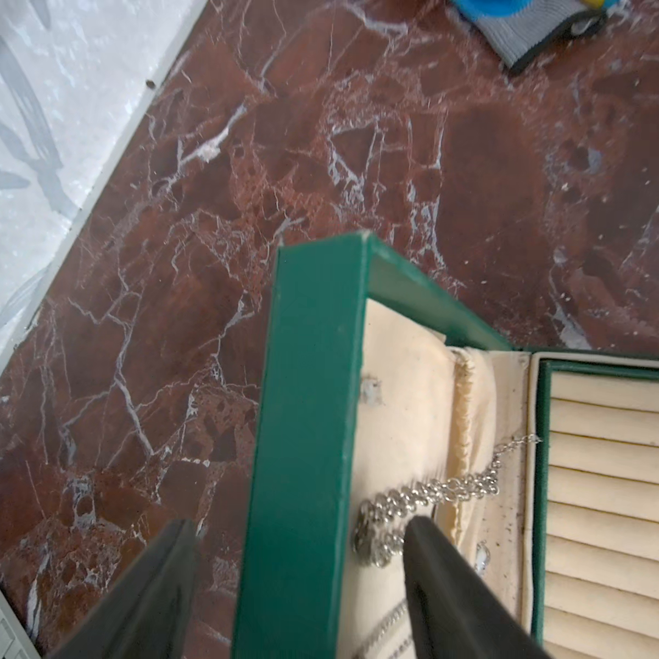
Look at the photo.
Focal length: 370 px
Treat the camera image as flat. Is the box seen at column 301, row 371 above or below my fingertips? above
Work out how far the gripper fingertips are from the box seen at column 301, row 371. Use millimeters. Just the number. 41
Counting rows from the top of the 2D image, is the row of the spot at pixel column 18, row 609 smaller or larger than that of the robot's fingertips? larger
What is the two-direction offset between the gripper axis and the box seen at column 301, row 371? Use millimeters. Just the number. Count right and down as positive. 1, -40
